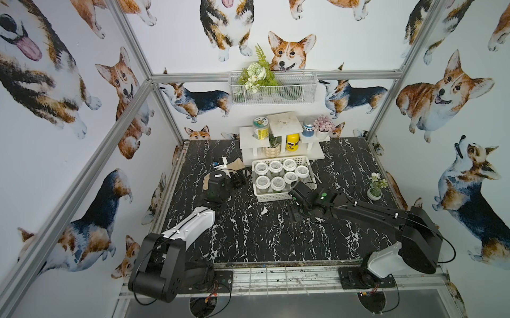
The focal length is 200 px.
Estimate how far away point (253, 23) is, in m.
0.795
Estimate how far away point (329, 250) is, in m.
0.830
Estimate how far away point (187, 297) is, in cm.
72.7
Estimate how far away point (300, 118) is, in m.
1.013
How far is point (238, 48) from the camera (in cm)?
86.7
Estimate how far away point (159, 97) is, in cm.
99.8
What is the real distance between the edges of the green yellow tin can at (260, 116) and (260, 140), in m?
0.116
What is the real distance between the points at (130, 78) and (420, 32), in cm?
121.2
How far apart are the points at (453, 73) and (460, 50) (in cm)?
7.4
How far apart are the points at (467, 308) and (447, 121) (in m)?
0.659
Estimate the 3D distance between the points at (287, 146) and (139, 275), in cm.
85.9
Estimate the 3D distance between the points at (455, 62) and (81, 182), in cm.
127.5
